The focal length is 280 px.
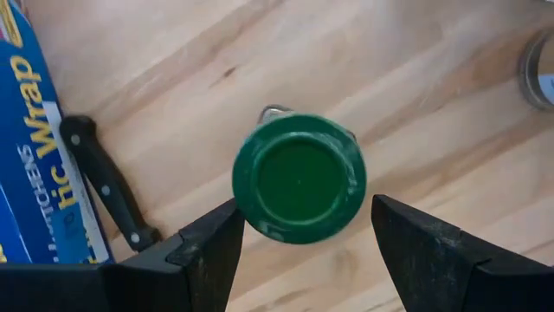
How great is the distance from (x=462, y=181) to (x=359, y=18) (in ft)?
0.440

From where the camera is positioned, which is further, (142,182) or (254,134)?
(142,182)

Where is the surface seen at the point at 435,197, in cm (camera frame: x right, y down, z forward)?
(11.3, 2.8, 20.1)

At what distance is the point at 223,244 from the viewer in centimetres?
7.9

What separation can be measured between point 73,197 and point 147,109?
0.077 m

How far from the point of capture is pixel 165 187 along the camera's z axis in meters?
0.204

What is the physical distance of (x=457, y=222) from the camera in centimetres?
20.4

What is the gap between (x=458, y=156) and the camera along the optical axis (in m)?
0.195

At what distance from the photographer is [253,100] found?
0.192 meters

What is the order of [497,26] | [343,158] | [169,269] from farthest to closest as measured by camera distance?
1. [497,26]
2. [343,158]
3. [169,269]

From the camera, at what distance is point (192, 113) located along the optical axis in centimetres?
19.4

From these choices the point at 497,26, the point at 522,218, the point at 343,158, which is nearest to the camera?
the point at 343,158

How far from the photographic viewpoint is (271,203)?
89 millimetres

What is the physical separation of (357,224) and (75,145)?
0.205 m

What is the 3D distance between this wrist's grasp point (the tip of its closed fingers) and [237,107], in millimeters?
106

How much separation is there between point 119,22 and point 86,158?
0.094 metres

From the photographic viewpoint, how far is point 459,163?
19.6 cm

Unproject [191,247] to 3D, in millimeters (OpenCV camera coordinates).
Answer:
(-20, 21, 65)

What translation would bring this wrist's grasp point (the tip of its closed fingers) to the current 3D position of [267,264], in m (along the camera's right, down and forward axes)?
(-0.019, 0.062, 0.105)

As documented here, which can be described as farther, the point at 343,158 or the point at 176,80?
the point at 176,80

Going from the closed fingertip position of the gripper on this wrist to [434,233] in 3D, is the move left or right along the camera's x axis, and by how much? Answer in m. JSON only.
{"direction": "right", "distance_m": 0.029}

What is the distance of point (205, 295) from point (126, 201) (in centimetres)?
16.2

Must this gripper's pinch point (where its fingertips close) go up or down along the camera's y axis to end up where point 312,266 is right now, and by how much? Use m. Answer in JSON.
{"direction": "down", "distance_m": 0.064}

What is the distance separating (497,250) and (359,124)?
138 millimetres

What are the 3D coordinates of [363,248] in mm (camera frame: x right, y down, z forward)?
(63, 68, 210)

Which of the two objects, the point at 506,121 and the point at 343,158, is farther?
the point at 506,121

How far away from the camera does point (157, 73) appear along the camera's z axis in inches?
7.46
